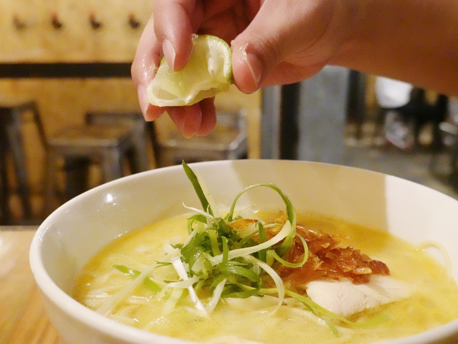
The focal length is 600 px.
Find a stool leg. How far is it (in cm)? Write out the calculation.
Pixel: (20, 167)
Endpoints: (12, 122), (29, 218)
Size in the image = sqrt((29 - 12)**2 + (218 - 122)**2) = 97 px
Actual size ~ 41.8 cm
Distance = focal length * actual size / size in the image = 600 * 41.8 / 97 = 258.6 cm
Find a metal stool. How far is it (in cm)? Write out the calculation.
Pixel: (208, 144)
Endpoints: (159, 156), (246, 131)
Size in the image = sqrt((246 - 159)**2 + (156 - 131)**2) = 91 px
Actual size ~ 33.2 cm
Distance = focal length * actual size / size in the image = 600 * 33.2 / 91 = 218.9 cm
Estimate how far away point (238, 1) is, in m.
1.227
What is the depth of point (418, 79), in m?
1.390
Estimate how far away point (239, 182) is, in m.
1.034
